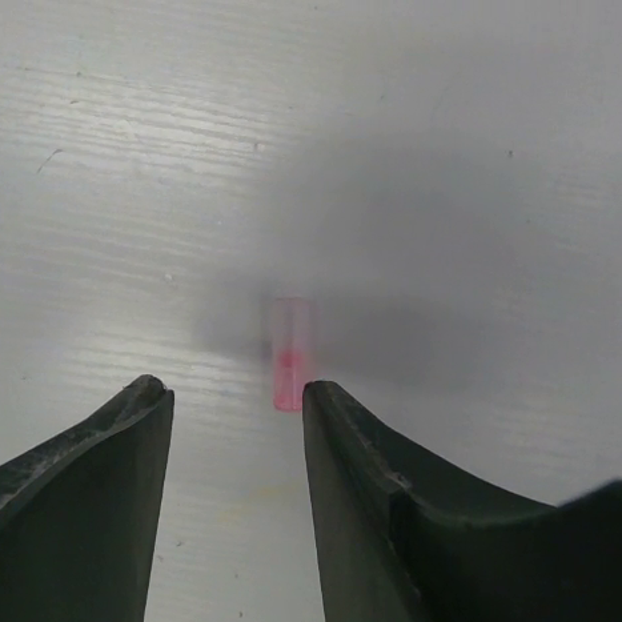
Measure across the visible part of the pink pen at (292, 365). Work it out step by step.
Real size: about 4.1 cm
Endpoints: (292, 299), (292, 410)
Size in the image = 410 - 299 = 111 px
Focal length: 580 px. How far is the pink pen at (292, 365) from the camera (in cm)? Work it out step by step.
Depth = focal length * real size / size in the image = 580 * 4.1 / 111 = 21.4 cm
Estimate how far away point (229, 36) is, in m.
0.18
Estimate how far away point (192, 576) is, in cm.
22.9
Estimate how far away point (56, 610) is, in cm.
6.4
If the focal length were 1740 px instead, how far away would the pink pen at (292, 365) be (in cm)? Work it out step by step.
Depth = focal length * real size / size in the image = 1740 * 4.1 / 111 = 64.3 cm
